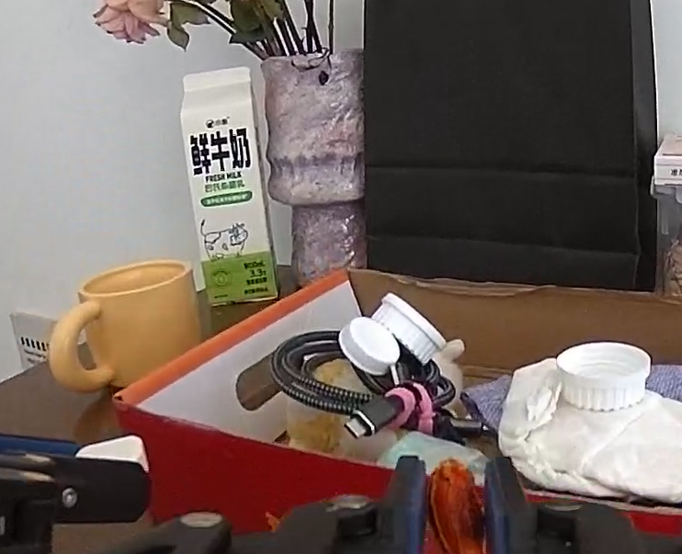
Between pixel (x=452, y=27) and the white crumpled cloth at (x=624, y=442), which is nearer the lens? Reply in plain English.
the white crumpled cloth at (x=624, y=442)

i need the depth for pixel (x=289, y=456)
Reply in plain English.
0.257 m, roughly.

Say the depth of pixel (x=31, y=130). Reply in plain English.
1.126 m from the camera.

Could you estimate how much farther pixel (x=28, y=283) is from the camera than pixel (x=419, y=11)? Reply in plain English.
Approximately 0.686 m.

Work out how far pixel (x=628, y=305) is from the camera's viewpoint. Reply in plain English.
Estimated at 0.391 m.

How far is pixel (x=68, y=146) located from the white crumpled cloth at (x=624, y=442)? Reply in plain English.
The distance is about 1.045 m.

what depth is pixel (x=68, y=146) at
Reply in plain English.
1.072 m or so.

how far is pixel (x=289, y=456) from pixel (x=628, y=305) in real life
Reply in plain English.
I'd say 0.242 m.

